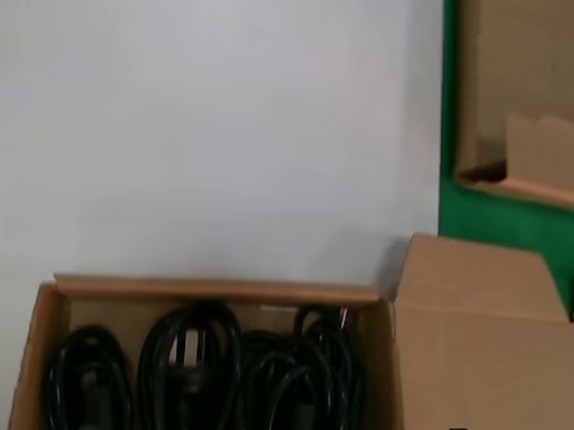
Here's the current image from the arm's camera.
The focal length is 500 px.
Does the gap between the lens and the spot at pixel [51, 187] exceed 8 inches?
yep

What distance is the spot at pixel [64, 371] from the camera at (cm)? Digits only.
24.9

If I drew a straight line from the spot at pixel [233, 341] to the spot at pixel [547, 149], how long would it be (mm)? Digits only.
240

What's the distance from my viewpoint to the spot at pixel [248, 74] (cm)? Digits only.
35.6

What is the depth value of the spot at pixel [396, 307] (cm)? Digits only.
28.2

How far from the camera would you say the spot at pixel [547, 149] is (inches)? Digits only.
13.5

